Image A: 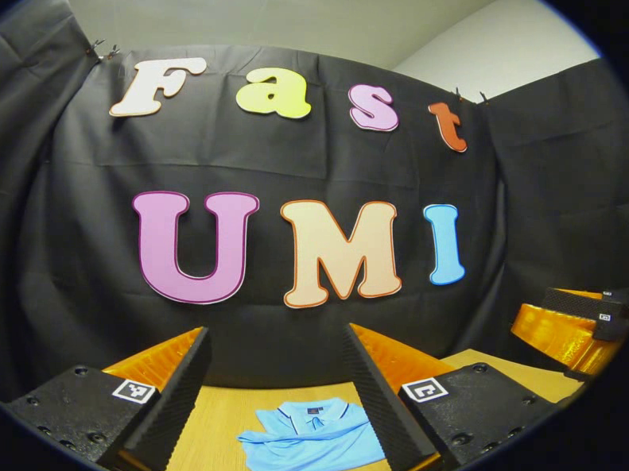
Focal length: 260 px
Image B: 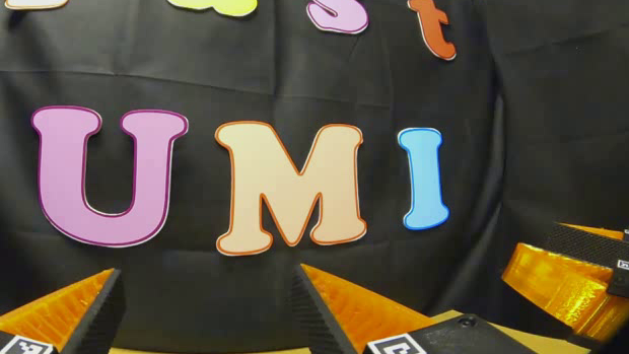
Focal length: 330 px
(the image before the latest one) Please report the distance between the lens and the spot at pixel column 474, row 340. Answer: roughly 76.3 cm
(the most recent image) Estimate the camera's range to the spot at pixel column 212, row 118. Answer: roughly 60.7 cm
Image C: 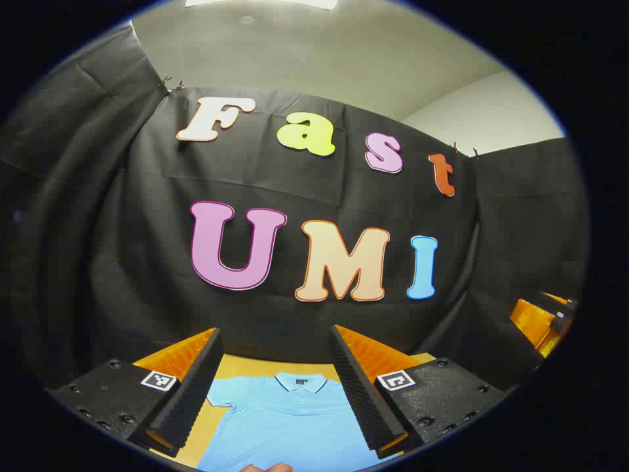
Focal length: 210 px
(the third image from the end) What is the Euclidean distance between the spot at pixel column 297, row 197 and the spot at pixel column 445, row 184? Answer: roughly 52.1 cm
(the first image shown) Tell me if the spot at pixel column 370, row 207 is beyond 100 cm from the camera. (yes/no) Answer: no
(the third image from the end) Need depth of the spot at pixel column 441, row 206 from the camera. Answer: roughly 74.9 cm
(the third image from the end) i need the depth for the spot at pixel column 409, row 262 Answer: roughly 69.7 cm
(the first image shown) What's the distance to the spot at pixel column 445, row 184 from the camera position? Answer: roughly 77.5 cm
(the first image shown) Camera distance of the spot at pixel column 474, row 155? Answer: roughly 84.7 cm
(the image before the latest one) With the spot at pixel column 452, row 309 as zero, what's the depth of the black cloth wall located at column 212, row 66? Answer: roughly -26.1 cm
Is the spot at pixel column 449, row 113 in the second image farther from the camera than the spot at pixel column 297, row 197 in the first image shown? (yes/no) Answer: yes
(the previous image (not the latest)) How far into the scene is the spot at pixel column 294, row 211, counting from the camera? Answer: roughly 65.9 cm
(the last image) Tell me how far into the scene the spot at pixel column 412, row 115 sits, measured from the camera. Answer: roughly 200.3 cm
